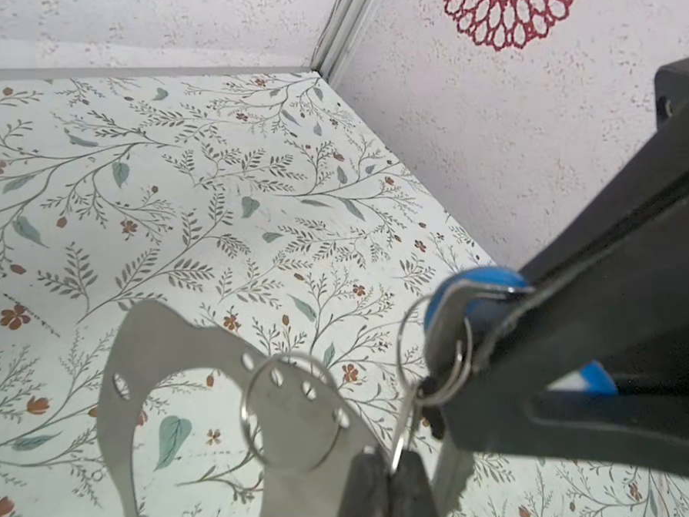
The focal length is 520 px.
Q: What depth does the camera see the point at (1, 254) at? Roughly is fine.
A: About 38 cm
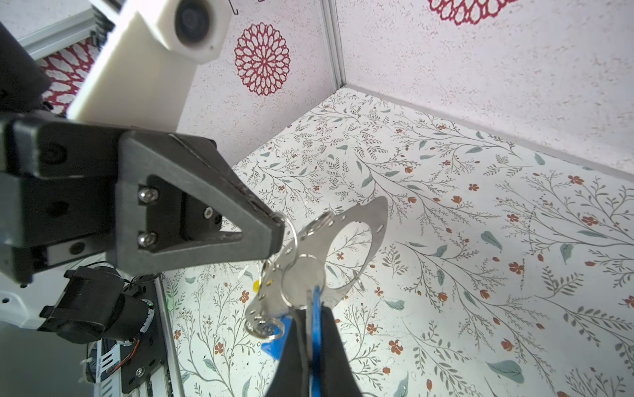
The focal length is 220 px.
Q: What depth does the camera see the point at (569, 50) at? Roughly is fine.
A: About 35 cm
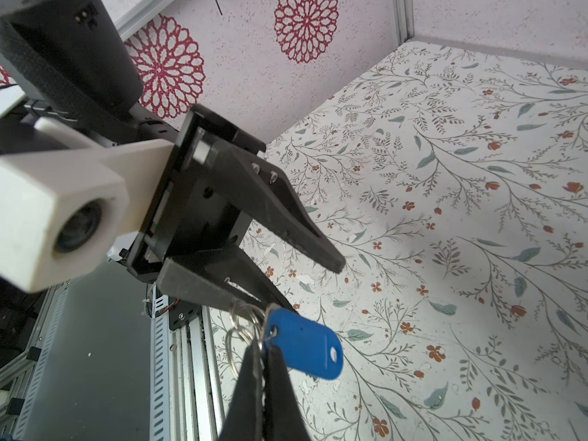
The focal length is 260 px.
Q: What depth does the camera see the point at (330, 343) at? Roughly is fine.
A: About 13 cm
